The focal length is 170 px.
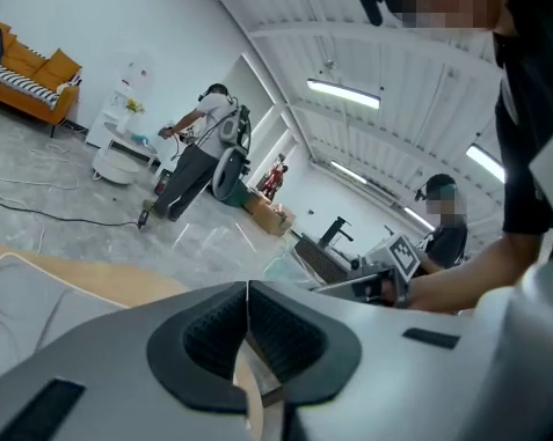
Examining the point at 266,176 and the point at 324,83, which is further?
the point at 266,176

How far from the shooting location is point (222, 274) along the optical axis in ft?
4.692

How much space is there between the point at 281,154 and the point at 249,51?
2.765m

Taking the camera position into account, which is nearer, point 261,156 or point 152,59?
point 152,59

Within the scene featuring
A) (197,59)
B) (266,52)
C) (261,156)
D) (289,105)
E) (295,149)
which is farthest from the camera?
(295,149)

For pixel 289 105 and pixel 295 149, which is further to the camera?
pixel 295 149

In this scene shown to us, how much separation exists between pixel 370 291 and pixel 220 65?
10.990ft

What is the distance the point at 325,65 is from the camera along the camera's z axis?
1.735 meters

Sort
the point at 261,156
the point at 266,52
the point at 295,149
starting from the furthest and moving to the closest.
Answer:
the point at 295,149, the point at 261,156, the point at 266,52

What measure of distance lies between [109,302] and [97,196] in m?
1.350

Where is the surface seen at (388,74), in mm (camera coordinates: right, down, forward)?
(1528, -1780, 1629)

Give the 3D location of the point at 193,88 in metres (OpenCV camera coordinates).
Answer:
(-1.231, -2.035, 2.022)

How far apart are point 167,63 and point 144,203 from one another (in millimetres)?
1995

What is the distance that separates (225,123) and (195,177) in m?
0.518

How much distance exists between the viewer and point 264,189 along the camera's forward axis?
479.3 cm

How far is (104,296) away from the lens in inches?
9.22

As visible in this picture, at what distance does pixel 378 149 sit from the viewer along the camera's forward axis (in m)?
3.488

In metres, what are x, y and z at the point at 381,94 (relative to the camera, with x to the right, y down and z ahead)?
(1.621, -1.768, 2.024)

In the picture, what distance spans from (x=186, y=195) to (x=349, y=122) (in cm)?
325.0

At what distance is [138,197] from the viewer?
135.7 centimetres

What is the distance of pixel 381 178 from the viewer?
14.117ft

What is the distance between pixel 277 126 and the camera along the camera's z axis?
13.860ft

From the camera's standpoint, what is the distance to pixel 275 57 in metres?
2.434
